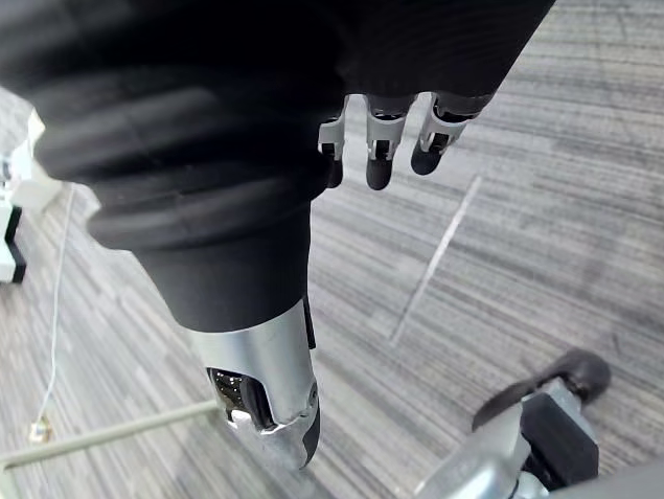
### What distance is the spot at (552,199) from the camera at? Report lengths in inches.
It's roughly 18.2 inches from the lens.

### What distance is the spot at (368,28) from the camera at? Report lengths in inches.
It's roughly 2.5 inches from the lens.

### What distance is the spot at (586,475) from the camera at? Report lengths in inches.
It's roughly 7.1 inches from the lens.

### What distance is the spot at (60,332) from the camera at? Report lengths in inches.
It's roughly 54.0 inches from the lens.

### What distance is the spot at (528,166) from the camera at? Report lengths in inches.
It's roughly 19.1 inches from the lens.

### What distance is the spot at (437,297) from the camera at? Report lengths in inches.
It's roughly 20.6 inches from the lens.

